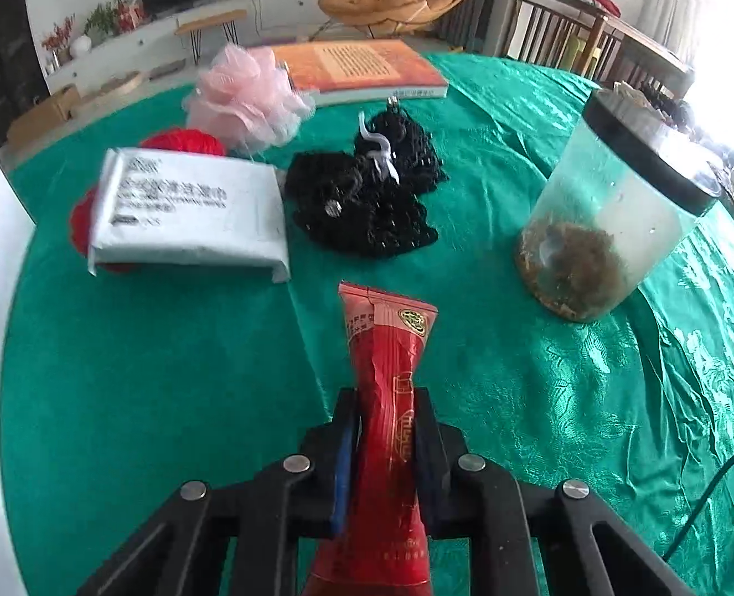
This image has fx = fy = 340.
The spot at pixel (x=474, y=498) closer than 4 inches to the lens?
Yes
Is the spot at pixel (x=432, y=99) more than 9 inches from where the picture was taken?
Yes
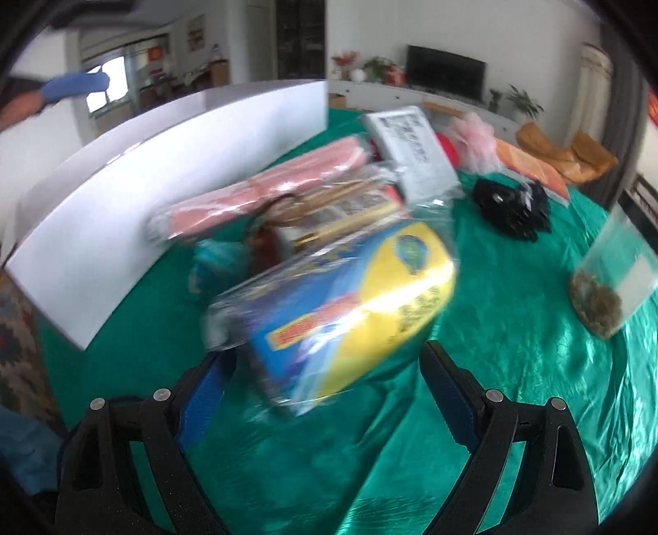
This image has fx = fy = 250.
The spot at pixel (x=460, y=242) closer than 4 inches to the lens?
No
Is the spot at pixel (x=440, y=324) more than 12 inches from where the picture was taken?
No
